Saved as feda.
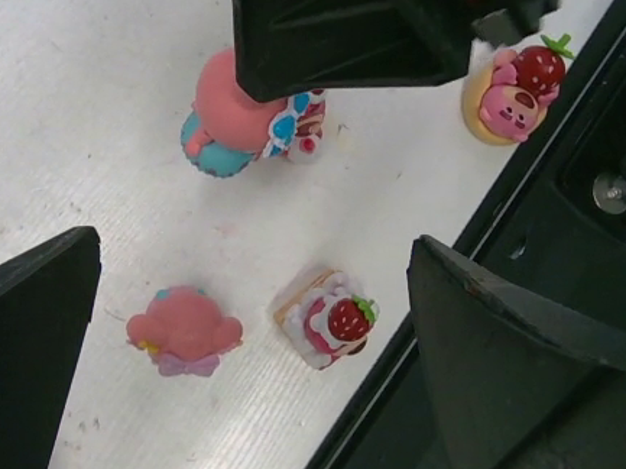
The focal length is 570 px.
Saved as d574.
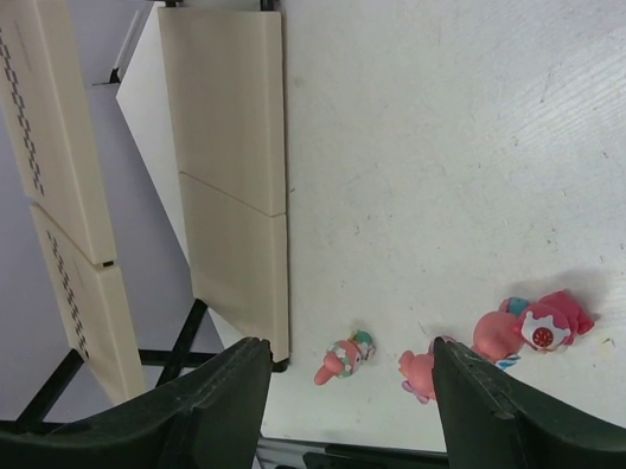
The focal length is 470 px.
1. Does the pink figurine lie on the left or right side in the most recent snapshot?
Right.
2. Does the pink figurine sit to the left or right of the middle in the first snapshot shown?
Left.
